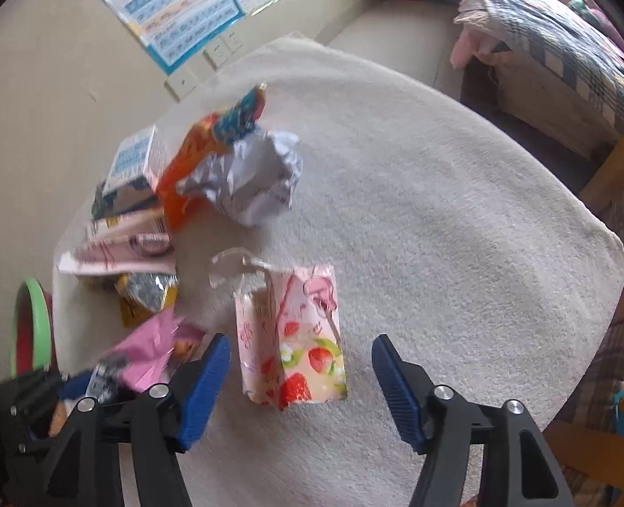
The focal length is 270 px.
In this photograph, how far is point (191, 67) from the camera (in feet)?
1.97

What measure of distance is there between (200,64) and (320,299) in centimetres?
86.0

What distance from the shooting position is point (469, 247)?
149mm

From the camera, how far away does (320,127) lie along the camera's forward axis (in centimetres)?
21.7

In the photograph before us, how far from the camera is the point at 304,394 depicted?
0.11 metres

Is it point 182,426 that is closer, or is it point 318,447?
point 182,426

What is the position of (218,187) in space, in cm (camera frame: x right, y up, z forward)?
(-5.9, 4.3, 15.9)

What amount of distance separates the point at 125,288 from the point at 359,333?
178mm

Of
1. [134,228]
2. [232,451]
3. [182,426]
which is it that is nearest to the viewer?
[182,426]

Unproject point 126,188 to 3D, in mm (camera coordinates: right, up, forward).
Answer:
(-167, 63, 195)

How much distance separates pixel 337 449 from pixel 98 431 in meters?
0.13

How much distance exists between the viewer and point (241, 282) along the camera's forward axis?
179mm

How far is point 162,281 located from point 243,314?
9.2cm

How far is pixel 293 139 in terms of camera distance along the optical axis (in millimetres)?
140

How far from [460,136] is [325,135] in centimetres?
11.5

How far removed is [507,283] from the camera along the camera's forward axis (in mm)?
134

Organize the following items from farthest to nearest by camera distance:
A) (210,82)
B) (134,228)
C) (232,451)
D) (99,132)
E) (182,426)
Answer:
(99,132), (210,82), (134,228), (232,451), (182,426)

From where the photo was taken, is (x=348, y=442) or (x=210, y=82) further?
(x=210, y=82)

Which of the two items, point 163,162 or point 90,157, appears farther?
point 90,157

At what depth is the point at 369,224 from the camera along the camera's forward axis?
0.17 metres

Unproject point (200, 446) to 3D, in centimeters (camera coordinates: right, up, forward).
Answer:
(-7.8, -13.6, 14.0)

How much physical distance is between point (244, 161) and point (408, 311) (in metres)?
0.13

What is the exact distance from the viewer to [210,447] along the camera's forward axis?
0.456 ft
